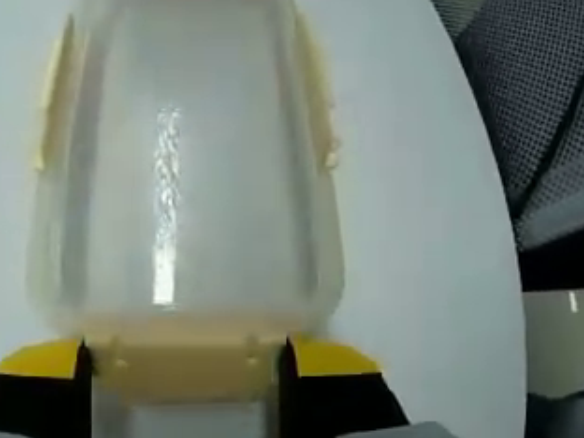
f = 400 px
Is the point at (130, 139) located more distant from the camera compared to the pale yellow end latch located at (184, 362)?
yes

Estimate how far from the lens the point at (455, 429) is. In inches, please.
6.3 inches

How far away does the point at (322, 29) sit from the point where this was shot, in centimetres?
20.6 centimetres

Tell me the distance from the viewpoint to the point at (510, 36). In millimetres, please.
215 millimetres

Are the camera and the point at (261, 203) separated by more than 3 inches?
yes

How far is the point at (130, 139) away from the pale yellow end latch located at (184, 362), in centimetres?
8.3 centimetres

